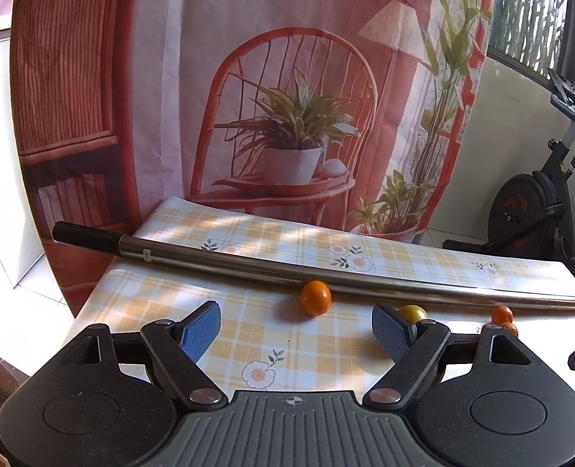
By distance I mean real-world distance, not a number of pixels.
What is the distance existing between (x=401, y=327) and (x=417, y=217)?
1030 millimetres

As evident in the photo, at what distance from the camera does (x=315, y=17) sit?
0.461 meters

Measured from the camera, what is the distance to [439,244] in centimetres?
144.5

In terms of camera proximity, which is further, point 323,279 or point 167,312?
point 323,279

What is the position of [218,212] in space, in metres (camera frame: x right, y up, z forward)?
(-0.117, 0.036, 0.507)

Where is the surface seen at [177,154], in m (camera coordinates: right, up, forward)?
(-0.197, 0.141, 0.508)

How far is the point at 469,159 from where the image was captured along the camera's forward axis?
51.26 inches

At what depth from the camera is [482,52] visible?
73.3cm

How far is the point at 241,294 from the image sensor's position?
13.77 inches

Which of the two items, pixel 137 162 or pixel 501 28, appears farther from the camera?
pixel 501 28

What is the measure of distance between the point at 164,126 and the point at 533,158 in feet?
5.670

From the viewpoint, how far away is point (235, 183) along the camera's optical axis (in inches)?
23.85

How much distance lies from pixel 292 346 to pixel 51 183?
45.3 cm

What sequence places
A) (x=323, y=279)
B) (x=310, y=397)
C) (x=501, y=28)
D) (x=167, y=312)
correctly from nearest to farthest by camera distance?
(x=310, y=397)
(x=167, y=312)
(x=323, y=279)
(x=501, y=28)

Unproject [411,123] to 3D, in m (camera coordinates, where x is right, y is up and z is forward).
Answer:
(0.344, 0.307, 0.764)

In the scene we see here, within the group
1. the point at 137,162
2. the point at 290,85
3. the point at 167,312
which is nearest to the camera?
the point at 167,312

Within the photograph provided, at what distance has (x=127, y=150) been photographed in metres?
0.444

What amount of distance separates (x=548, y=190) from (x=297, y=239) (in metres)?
1.194

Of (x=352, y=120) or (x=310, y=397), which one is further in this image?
(x=352, y=120)

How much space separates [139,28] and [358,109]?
1.613 ft

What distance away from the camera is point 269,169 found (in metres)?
0.622

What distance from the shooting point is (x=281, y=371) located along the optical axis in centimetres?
27.3

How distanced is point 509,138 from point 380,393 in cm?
169.0
